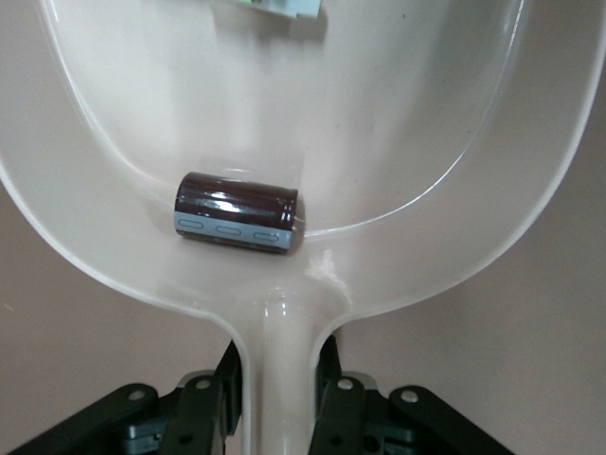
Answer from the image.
How far would I have to move to get from the surface at (x=85, y=196) to the surface at (x=217, y=31) in a straight line? I need it in m. A rough figure will do. Tell me briefly. Roughly 0.09 m in a straight line.
Estimate, in the real 3D scene, the distance from the surface at (x=527, y=249) to the dark cylinder at (x=236, y=212). I need it in m. A rough figure will do. Tell me briefly. 0.15 m or so.
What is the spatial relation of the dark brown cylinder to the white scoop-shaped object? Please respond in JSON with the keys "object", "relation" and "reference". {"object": "dark brown cylinder", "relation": "in", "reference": "white scoop-shaped object"}
How far is the surface at (x=494, y=169) to the surface at (x=272, y=163)? I need it in m. A rough figure will do. Tell me briefly. roughly 0.10 m
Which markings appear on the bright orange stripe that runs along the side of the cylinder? The stripe is not orange but pale blue-grey, and it bears elongated rounded outlines.
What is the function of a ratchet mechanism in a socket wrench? It allows the handle to turn the fastener in one direction while swinging back freely in the other, so the tool need not be repositioned.
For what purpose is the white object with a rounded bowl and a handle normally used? A scoop-shaped object of this kind is normally used to pick up, hold and transfer loose items or material.
